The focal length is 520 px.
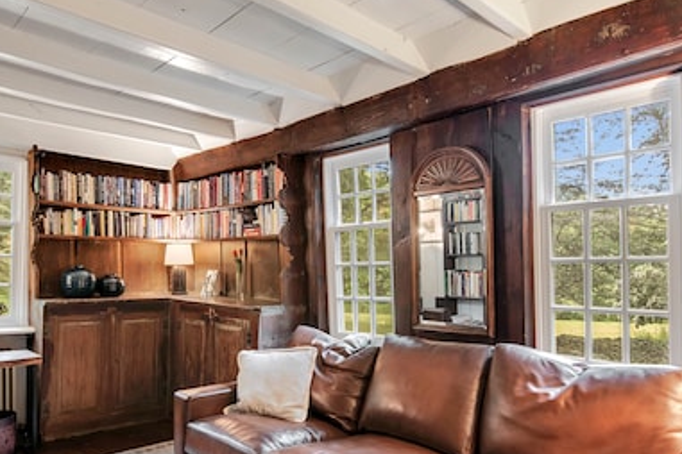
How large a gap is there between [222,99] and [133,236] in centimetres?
171

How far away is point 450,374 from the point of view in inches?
96.7

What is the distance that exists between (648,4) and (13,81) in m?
3.35

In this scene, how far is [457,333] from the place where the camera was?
3011mm

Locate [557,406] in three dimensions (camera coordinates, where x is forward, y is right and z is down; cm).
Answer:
(209, 84, 72)

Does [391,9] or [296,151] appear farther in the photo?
[296,151]

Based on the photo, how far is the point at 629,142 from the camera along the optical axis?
2.63 metres

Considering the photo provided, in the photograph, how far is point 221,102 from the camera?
3.65 meters

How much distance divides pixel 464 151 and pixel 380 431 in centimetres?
159

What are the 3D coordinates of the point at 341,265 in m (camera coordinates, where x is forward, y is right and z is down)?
(3.86, -0.01, 0.30)

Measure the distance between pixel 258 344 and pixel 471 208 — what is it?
171 cm

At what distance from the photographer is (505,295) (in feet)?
9.34

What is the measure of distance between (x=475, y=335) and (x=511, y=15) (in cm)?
162

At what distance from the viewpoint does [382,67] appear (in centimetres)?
328

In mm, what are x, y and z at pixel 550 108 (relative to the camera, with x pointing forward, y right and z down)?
(2849, 1052, -595)

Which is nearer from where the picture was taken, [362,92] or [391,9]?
[391,9]

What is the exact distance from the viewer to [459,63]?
9.72ft

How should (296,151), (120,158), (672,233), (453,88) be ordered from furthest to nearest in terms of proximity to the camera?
(120,158) > (296,151) > (453,88) > (672,233)

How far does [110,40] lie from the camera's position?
2.67 m

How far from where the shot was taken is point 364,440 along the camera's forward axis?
96.0 inches

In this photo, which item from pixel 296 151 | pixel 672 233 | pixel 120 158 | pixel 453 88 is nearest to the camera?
pixel 672 233

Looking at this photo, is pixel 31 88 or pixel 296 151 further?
pixel 296 151

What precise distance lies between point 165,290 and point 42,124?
1840 mm
